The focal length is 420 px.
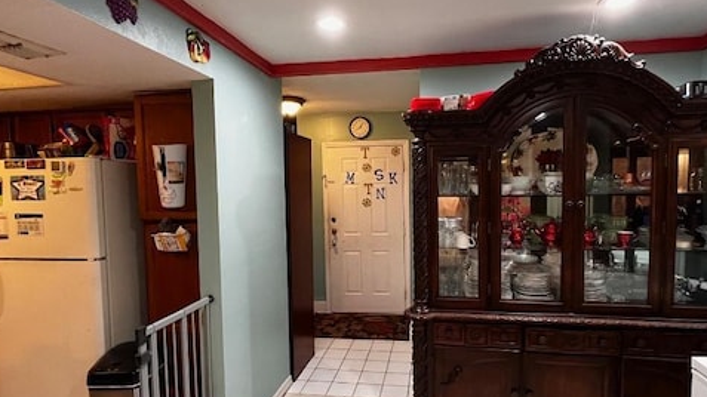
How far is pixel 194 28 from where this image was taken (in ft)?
7.04

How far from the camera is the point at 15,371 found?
2.58m

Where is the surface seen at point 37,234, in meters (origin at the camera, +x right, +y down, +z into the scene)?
(-1.78, 0.21, 2.51)

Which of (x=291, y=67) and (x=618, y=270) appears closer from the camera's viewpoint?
(x=618, y=270)

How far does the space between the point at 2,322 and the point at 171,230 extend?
3.59 ft

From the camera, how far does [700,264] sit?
6.89 feet

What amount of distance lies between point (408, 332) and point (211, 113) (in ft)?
9.77

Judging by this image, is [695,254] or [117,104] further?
[117,104]

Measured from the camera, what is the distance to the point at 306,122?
4.86 meters

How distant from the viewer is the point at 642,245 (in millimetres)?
2129

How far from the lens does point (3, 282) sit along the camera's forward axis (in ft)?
8.41

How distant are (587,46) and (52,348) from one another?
131 inches

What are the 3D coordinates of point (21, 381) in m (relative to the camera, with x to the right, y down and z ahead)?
(-1.93, 1.07, 2.57)

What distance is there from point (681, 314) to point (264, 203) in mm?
2473

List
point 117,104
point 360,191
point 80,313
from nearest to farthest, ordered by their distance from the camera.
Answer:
point 80,313 < point 117,104 < point 360,191

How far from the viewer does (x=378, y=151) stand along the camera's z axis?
4668mm

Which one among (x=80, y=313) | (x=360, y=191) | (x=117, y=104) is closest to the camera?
(x=80, y=313)

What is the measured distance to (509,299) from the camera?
223 centimetres

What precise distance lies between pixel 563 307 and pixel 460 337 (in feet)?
1.87

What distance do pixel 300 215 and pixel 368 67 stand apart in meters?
1.34

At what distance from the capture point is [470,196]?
7.65ft

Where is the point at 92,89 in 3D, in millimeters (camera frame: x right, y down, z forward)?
(-1492, -624, 2552)

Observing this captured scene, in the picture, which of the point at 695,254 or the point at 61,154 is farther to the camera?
the point at 61,154
